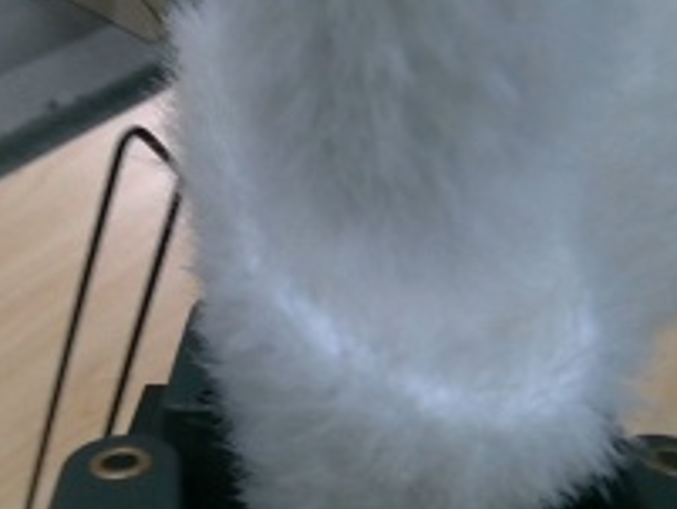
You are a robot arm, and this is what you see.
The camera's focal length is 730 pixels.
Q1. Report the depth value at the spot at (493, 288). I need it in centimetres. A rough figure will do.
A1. Looks like 7 cm.

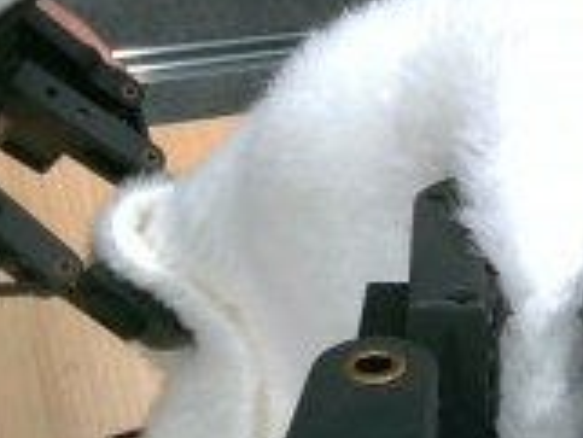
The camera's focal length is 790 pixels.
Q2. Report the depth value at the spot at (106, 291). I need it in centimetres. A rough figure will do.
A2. Looks like 24 cm.

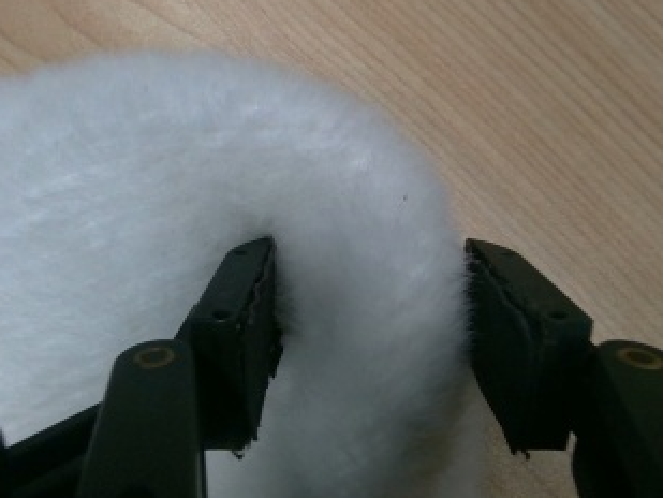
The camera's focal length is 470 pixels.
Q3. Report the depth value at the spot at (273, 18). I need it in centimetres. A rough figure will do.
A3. Looks like 12 cm.

